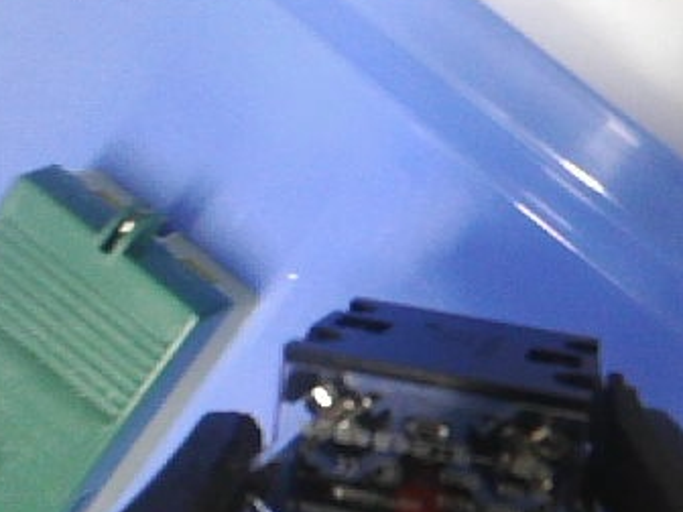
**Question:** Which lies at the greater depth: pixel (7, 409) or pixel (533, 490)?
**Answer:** pixel (7, 409)

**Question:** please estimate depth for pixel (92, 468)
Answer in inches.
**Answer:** 6.9

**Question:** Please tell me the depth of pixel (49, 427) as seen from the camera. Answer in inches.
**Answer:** 6.9

